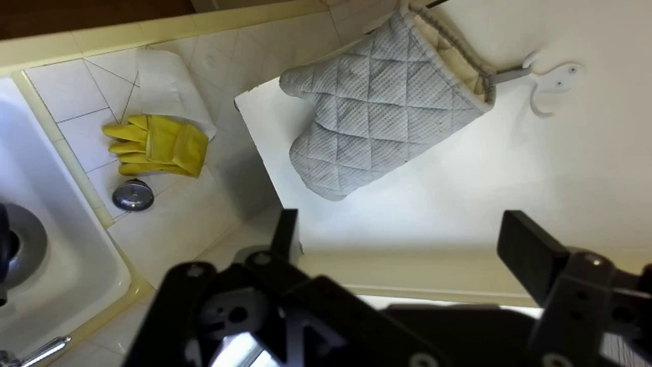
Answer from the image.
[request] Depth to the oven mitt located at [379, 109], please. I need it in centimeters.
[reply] ~43.6 centimeters
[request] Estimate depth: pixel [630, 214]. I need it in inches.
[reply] ~15.8 inches
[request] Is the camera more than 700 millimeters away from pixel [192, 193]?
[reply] yes
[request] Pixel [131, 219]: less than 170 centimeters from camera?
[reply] yes
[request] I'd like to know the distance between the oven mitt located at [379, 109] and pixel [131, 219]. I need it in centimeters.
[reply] ~64.8 centimeters
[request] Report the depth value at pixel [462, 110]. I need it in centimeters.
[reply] ~38.8 centimeters
